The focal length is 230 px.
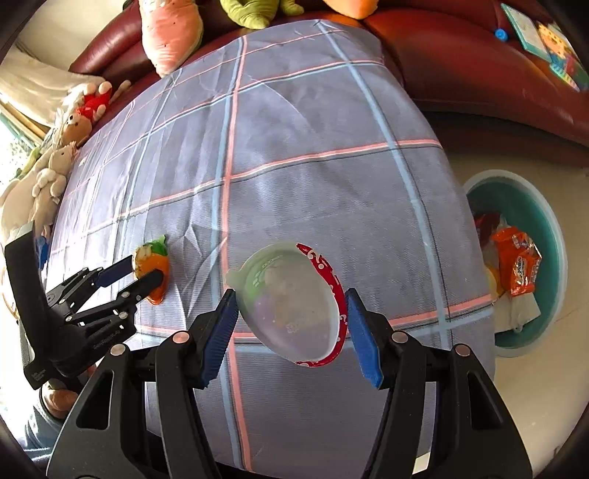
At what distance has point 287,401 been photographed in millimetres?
137

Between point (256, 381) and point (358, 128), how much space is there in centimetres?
23.7

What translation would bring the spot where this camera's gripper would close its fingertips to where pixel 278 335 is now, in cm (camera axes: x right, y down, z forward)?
(-0.8, 1.5, -1.6)

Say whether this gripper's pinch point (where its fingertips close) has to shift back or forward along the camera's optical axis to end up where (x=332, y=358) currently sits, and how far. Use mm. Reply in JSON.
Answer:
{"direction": "back", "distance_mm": 21}

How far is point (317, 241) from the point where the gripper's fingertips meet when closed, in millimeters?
55

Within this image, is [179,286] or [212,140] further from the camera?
[212,140]

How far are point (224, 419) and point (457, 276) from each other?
219 mm

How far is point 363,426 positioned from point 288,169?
0.22 meters

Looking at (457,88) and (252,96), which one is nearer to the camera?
(252,96)

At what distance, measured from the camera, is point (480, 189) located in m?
0.21

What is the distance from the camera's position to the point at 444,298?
13.0cm

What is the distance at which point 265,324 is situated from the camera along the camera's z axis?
0.11m

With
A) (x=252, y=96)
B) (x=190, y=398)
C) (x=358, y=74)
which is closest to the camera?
(x=190, y=398)

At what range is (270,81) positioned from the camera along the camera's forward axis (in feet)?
0.84

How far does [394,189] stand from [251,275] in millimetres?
128

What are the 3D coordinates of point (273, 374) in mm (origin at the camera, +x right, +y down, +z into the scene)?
(-13, 101, 146)

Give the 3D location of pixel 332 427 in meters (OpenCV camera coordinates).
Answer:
(0.030, 0.139, 0.121)

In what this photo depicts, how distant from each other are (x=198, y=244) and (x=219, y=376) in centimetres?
11.9

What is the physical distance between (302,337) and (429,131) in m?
0.21

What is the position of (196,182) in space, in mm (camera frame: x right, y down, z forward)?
(-104, -60, 227)

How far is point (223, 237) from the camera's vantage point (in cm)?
19.3

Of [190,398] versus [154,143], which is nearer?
[190,398]

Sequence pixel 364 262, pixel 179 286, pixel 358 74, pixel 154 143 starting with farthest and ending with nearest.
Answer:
1. pixel 154 143
2. pixel 358 74
3. pixel 179 286
4. pixel 364 262

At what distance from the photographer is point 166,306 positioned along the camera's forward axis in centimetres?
18.9

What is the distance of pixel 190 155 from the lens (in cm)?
24.7

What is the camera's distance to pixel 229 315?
9.7cm

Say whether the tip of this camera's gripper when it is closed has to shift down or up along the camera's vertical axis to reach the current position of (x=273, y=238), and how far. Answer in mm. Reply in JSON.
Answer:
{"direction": "up", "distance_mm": 36}
